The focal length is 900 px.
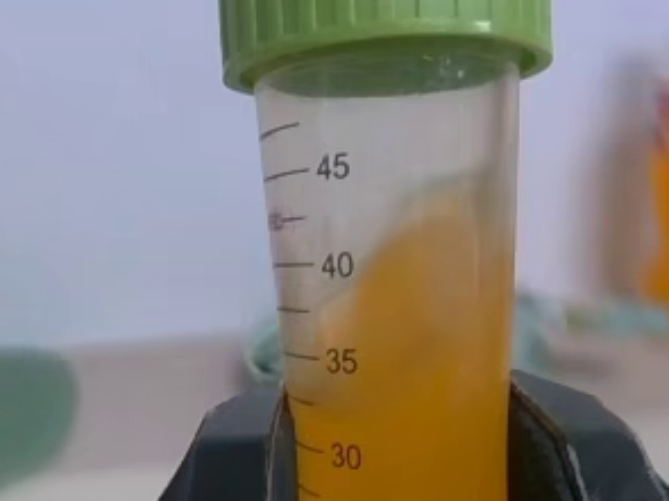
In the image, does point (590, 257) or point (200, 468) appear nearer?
point (200, 468)

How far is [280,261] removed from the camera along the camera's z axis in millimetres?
95

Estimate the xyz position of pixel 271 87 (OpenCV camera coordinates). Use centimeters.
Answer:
(-0.6, -1.6, 9.0)

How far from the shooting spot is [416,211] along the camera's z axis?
0.280 feet

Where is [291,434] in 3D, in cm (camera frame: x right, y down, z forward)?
(-0.4, 1.9, 9.3)

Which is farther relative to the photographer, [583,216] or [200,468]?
[583,216]

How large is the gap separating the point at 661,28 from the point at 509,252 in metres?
0.603

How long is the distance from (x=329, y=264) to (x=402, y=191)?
1.0 cm

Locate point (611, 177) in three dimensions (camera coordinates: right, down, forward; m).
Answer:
(0.199, -0.052, 0.661)

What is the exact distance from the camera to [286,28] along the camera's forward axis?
83 millimetres

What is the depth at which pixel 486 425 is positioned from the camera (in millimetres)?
89

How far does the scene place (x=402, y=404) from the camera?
87 mm

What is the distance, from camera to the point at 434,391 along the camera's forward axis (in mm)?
87

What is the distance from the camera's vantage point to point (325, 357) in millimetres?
90

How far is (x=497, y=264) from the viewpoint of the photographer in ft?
0.289

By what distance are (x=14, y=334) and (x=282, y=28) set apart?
58.9 centimetres

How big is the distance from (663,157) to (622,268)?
0.114 meters

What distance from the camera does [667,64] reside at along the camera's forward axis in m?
0.591

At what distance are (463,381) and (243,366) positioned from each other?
518mm

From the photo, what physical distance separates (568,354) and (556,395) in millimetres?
508
